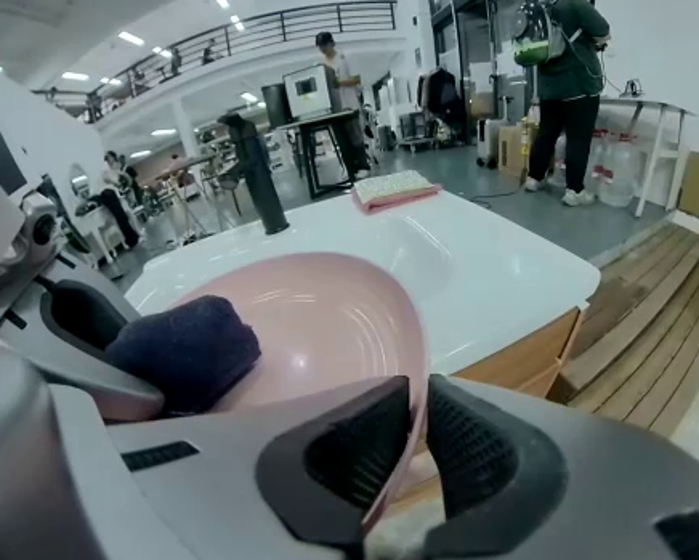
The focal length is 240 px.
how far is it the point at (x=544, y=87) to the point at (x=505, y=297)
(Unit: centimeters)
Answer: Approx. 183.3 centimeters
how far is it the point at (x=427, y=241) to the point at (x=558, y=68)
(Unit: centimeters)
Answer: Approx. 171.0 centimeters
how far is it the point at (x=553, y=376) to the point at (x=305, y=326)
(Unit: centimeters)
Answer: Approx. 27.7 centimeters
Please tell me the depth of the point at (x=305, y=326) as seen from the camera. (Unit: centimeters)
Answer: Approx. 19.5 centimeters
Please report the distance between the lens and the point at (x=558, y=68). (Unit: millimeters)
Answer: Approx. 776 millimeters
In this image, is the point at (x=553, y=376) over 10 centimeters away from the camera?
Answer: Yes
